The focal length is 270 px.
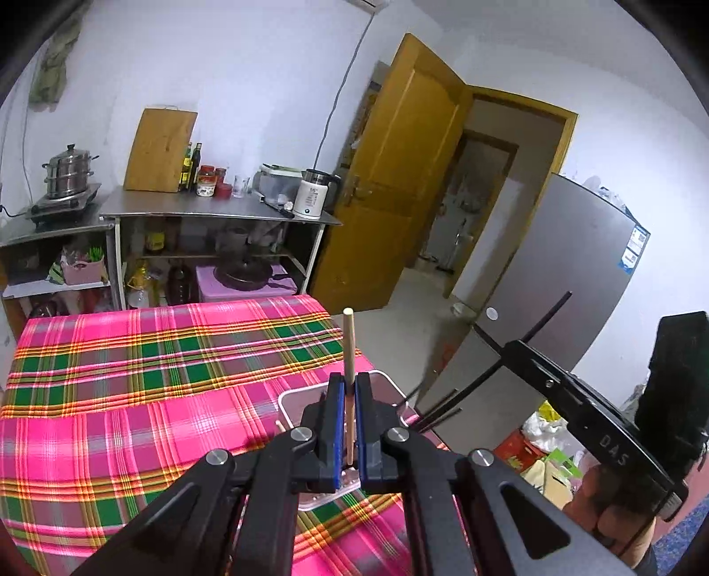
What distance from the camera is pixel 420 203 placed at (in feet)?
6.015

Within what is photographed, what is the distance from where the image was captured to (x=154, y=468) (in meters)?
0.237

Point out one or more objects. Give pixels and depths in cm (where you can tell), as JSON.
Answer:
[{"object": "steamer pot", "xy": [68, 171]}, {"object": "clear plastic utensil box", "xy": [290, 399]}, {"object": "yellow door", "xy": [412, 177], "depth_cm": 163.0}, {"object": "pale wooden chopstick", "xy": [348, 341]}, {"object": "grey fridge", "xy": [554, 284], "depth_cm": 83.9}, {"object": "pink plaid tablecloth", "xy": [154, 377], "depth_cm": 34.7}]

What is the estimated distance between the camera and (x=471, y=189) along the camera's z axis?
3.312 metres

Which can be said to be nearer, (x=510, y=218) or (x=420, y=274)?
(x=510, y=218)

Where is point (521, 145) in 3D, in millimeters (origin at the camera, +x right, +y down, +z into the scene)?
(1814, -1757, 2080)

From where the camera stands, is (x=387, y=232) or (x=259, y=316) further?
(x=387, y=232)

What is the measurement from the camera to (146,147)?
34.71 inches

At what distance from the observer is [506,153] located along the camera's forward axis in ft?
8.079

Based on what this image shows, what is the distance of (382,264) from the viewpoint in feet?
6.567

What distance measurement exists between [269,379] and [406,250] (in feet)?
5.963

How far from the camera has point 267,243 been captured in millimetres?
1566

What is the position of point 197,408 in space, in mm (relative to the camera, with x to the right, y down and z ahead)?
(-230, 147, 343)

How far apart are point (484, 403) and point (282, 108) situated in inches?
74.96

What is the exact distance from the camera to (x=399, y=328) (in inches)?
85.87

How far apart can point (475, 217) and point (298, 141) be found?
3.109 meters

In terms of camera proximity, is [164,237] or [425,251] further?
[425,251]

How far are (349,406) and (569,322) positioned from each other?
1.079 meters
